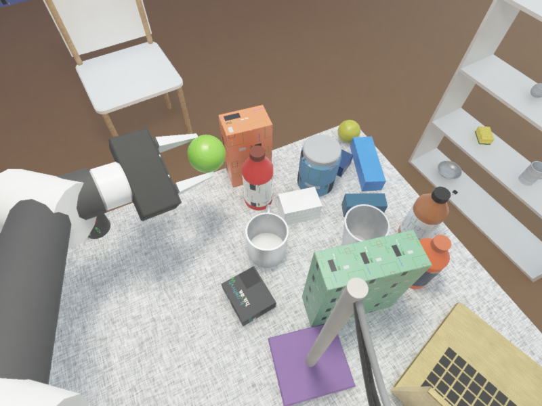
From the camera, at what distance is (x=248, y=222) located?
681 millimetres

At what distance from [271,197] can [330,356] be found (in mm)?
342

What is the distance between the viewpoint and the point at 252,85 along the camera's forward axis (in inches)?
96.51

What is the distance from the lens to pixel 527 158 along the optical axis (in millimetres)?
2127

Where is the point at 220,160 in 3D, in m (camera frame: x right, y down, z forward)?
(-0.082, -0.070, 0.575)

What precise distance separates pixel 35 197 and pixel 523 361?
80.8 centimetres

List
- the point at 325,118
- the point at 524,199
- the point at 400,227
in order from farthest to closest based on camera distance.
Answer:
the point at 325,118, the point at 524,199, the point at 400,227

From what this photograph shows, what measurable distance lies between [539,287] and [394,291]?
1.555 metres

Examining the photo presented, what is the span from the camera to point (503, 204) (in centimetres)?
193.8

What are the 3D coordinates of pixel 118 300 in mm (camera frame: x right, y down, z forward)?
(-293, 187, 677)

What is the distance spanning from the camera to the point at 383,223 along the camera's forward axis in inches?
26.80

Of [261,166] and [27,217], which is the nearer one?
[27,217]

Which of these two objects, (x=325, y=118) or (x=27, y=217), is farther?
(x=325, y=118)

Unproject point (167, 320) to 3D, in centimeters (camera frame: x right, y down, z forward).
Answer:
(-19.4, 21.9, 65.8)

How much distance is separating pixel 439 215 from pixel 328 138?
26.6 centimetres

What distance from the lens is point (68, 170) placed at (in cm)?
202.1

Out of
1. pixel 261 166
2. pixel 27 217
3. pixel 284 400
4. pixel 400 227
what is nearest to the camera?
pixel 27 217

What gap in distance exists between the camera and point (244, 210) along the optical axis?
0.793 meters

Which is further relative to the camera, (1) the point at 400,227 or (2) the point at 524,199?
(2) the point at 524,199

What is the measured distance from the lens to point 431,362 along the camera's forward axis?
614 millimetres

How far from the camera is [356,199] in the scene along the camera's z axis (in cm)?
76.2

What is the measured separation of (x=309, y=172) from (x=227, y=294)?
0.300 meters

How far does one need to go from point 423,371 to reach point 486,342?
0.133m
